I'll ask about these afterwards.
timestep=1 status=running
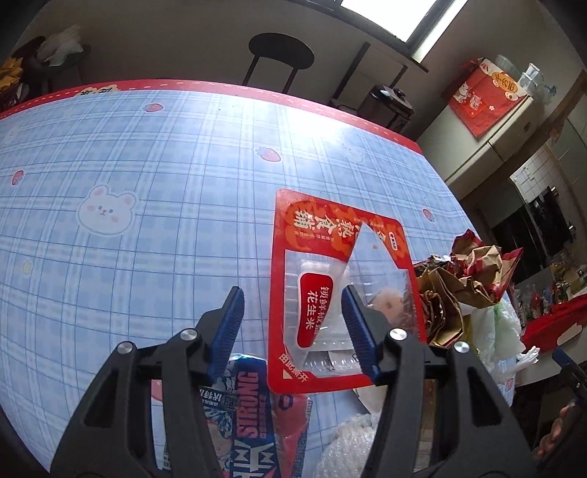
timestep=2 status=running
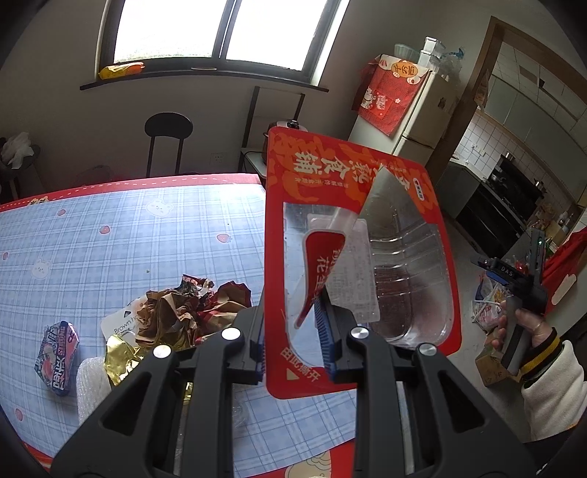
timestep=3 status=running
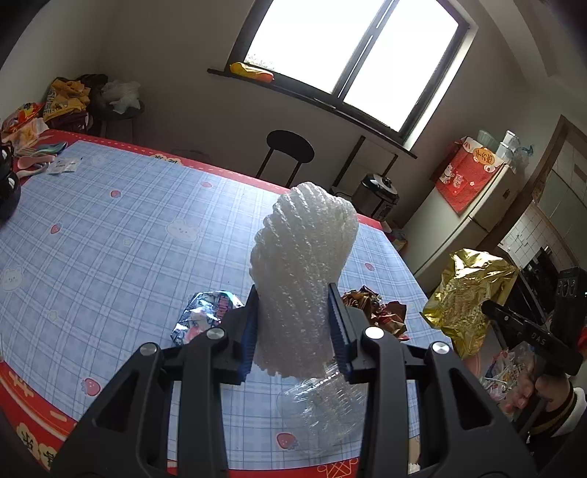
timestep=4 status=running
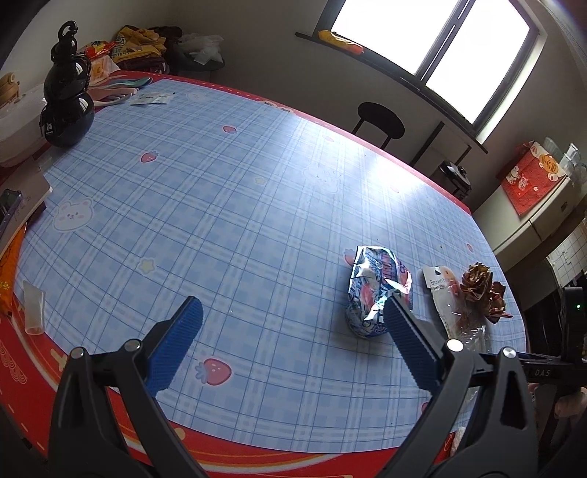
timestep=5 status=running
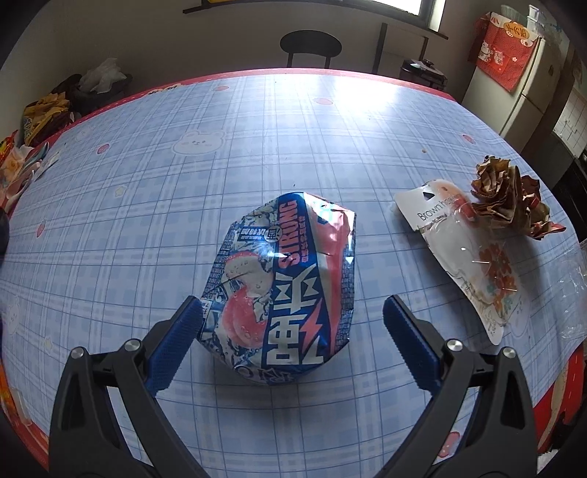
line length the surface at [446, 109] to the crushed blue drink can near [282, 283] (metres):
0.501
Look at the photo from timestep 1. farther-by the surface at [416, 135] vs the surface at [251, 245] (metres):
1.416
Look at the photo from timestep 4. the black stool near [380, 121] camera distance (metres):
0.913
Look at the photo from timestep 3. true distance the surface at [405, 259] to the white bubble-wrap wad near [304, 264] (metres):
1.947
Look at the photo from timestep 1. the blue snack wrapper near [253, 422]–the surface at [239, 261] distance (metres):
0.122
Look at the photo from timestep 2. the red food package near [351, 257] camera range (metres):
0.126
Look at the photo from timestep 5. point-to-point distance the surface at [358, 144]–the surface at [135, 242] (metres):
0.250
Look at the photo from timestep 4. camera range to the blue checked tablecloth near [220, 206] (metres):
0.262
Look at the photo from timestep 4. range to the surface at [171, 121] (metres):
0.333
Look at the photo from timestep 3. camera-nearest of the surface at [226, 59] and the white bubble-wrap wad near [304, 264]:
white bubble-wrap wad near [304, 264]
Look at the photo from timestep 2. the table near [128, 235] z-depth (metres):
0.363
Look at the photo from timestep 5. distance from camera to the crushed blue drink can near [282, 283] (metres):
0.111
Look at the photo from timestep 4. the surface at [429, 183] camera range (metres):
0.573
